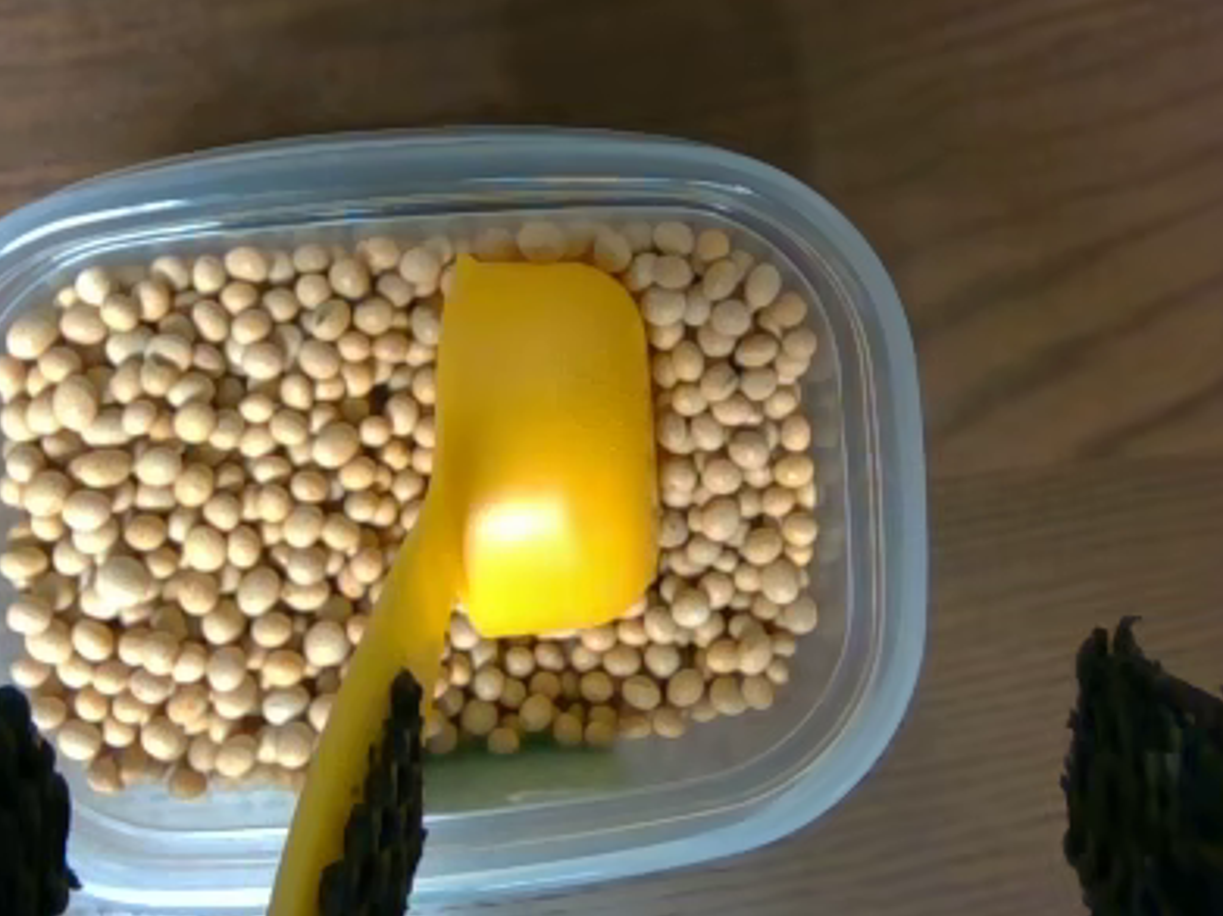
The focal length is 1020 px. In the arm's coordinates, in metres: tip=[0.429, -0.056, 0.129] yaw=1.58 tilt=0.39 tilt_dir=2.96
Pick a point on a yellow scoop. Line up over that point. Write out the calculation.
Yellow scoop: at (533, 536)
Going straight down, the gripper lands at: (506, 616)
Error right in the picture ≈ 0.003 m
Error up in the picture ≈ 0.014 m
Picture right, in the arm's axes = (cos(yaw), sin(yaw)) = (cos(1.58), sin(1.58)) = (-0.009, 1.000)
Picture up, in the arm's axes = (-sin(yaw), cos(yaw)) = (-1.000, -0.009)
Move = error right × picture right + error up × picture up = 0.003 × (-0.009, 1.000) + 0.014 × (-1.000, -0.009) = (-0.014, 0.003) m
Target = tip + move = (0.429, -0.056) + (-0.014, 0.003) = (0.415, -0.053) m
Length of the move = √((-0.014)² + 0.003²) = 0.014 m
Lined up already (within 0.02 m)? 0.014 < 0.02, so yes
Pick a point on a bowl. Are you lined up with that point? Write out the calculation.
Bowl: at (548, 817)
Going straight down, the gripper lands at: (506, 616)
Error right in the picture ≈ 0.007 m
Error up in the picture ≈ -0.036 m
Picture right, in the arm's axes = (cos(yaw), sin(yaw)) = (cos(1.58), sin(1.58)) = (-0.009, 1.000)
Picture up, in the arm's axes = (-sin(yaw), cos(yaw)) = (-1.000, -0.009)
Move = error right × picture right + error up × picture up = 0.007 × (-0.009, 1.000) + (-0.036) × (-1.000, -0.009) = (0.036, 0.007) m
Target = tip + move = (0.429, -0.056) + (0.036, 0.007) = (0.465, -0.049) m
Length of the move = √(0.036² + 0.007²) = 0.037 m
Lined up (within 0.02 m)? 0.037 ≥ 0.02, so no
